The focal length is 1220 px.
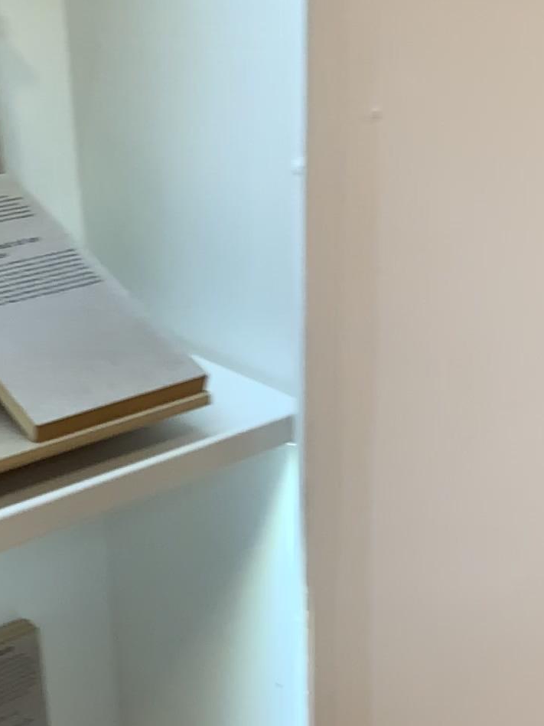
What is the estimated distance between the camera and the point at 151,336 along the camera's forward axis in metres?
0.93

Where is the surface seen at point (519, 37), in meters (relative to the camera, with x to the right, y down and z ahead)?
(0.19, -0.25, 1.00)

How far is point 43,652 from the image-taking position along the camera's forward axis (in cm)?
130

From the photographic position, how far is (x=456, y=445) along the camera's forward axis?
104cm

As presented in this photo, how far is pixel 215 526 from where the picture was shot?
1.15 metres

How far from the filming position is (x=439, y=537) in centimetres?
107

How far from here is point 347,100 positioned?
34.6 inches

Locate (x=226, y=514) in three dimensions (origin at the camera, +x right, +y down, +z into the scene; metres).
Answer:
(-0.04, 0.14, 1.13)

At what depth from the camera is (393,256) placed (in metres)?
0.95

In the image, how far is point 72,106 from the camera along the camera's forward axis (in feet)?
3.74

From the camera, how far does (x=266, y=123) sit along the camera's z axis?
0.96 m

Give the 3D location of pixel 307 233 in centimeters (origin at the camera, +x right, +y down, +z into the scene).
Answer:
(2, -9, 89)
